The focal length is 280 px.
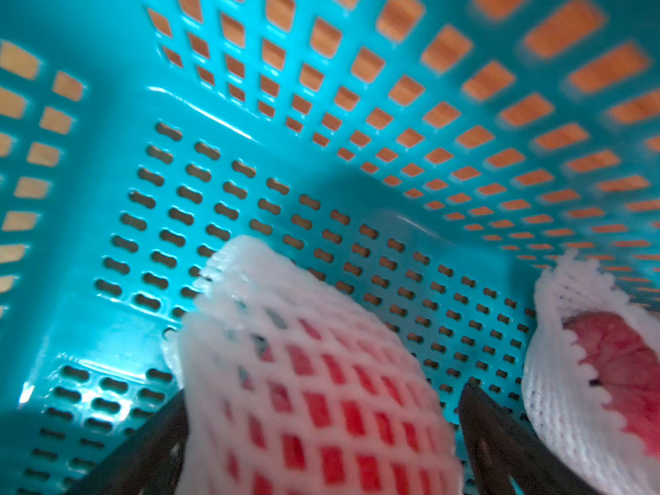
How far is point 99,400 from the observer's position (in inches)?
4.63

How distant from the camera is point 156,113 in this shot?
0.339ft

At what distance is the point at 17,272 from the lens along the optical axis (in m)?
0.093

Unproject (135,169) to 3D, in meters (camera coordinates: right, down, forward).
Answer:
(-0.075, -0.028, 0.106)

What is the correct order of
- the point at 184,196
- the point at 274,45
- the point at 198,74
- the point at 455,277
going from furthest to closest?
the point at 455,277 > the point at 184,196 > the point at 198,74 > the point at 274,45

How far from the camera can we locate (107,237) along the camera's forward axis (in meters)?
0.108

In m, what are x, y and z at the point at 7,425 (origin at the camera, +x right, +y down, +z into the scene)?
(-0.127, 0.065, 0.111)

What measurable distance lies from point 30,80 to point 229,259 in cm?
7.0

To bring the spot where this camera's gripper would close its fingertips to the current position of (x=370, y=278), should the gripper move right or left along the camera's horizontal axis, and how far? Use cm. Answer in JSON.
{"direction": "right", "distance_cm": 1.8}

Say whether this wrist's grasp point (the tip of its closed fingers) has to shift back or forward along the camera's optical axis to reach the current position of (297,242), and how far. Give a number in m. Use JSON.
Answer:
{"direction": "forward", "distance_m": 0.029}

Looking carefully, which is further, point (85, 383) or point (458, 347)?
point (458, 347)

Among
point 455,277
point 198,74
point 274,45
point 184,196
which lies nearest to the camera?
point 274,45

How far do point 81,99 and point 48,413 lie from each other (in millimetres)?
116

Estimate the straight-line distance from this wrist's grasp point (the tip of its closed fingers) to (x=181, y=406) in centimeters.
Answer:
4.7

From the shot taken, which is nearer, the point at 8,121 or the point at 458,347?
the point at 8,121

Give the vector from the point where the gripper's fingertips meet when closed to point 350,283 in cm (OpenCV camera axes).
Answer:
(0.8, -3.3, 3.5)

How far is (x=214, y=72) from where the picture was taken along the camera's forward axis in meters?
0.086

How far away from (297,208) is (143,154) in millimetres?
62

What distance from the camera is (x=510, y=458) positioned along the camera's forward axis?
74mm

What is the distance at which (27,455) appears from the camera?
0.115 meters

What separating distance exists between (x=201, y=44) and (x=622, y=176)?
0.110 m

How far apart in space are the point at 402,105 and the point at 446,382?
0.448 ft

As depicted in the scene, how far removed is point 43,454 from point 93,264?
3.18 inches

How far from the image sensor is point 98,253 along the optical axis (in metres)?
0.108

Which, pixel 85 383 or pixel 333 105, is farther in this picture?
pixel 85 383

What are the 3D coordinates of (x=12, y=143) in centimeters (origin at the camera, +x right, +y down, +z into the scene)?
(-8.8, -2.7, 7.6)

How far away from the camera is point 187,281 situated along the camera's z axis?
11.6cm
